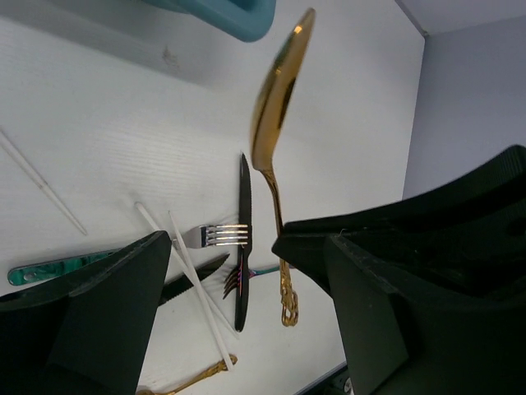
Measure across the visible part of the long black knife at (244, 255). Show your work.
Physical size ≈ 20.4 cm
Opposite edges: (242, 330), (247, 164)
Apparent size = sqrt((247 - 242)^2 + (330 - 164)^2) = 166 px
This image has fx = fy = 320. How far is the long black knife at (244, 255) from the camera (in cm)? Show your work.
Depth = focal length * physical size / apparent size = 320 * 20.4 / 166 = 39.3 cm
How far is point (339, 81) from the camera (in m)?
0.490
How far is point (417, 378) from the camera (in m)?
0.069
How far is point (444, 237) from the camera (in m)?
0.127
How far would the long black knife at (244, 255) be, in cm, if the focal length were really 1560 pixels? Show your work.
Depth = focal length * physical size / apparent size = 1560 * 20.4 / 166 = 191.7 cm
